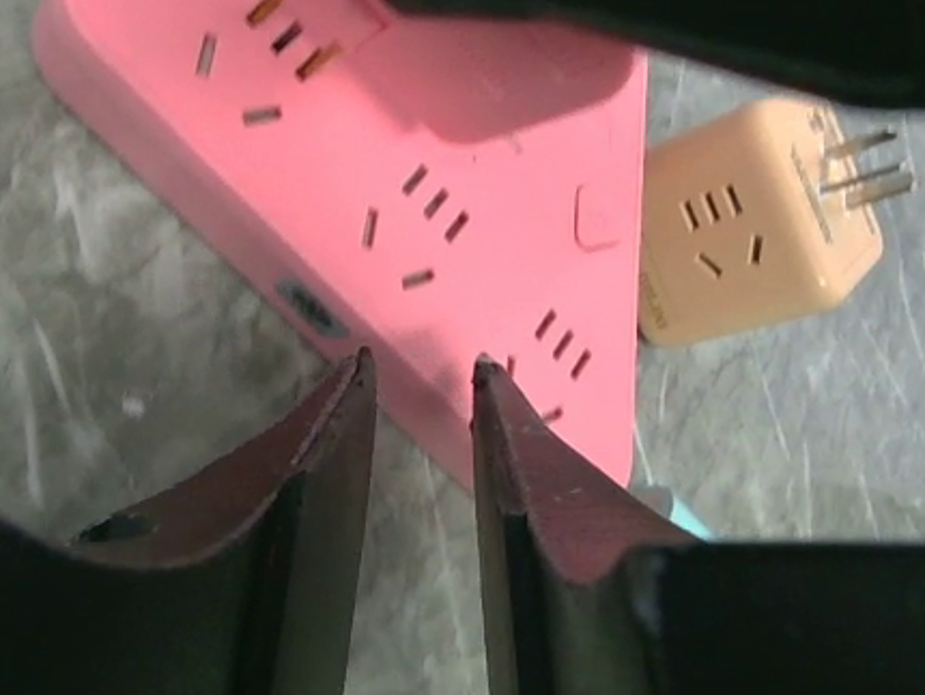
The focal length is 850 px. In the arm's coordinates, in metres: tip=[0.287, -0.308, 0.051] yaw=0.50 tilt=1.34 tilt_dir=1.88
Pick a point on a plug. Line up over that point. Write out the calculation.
Plug: at (762, 233)
Spot straight below the gripper: (310, 413)
Offset right in the image: about 0.095 m
Offset up in the image: about 0.053 m
Image right, in the arm's axes = (cos(yaw), sin(yaw)) = (cos(0.50), sin(0.50)) = (0.878, 0.479)
Image up, in the arm's axes = (-sin(yaw), cos(yaw)) = (-0.479, 0.878)
Move = offset right * image right + offset up * image up = 0.095 * (0.878, 0.479) + 0.053 * (-0.479, 0.878) = (0.058, 0.092) m
New position = tip + move = (0.287, -0.308) + (0.058, 0.092) = (0.345, -0.216) m
Length of the move = sqrt(0.058^2 + 0.092^2) = 0.109 m
Lined up to begin with (within 0.02 m)? 0.109 >= 0.02, so no
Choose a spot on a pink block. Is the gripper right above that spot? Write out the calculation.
Pink block: at (422, 183)
Spot straight below the gripper: (310, 413)
Offset right in the image: about 0.001 m
Offset up in the image: about 0.039 m
Image right, in the arm's axes = (cos(yaw), sin(yaw)) = (cos(0.50), sin(0.50)) = (0.878, 0.479)
Image up, in the arm's axes = (-sin(yaw), cos(yaw)) = (-0.479, 0.878)
Move = offset right * image right + offset up * image up = 0.001 * (0.878, 0.479) + 0.039 * (-0.479, 0.878) = (-0.018, 0.035) m
New position = tip + move = (0.287, -0.308) + (-0.018, 0.035) = (0.269, -0.273) m
Length of the move = sqrt((-0.018)^2 + 0.035^2) = 0.039 m
Lined up (within 0.02 m)? 0.039 >= 0.02, so no
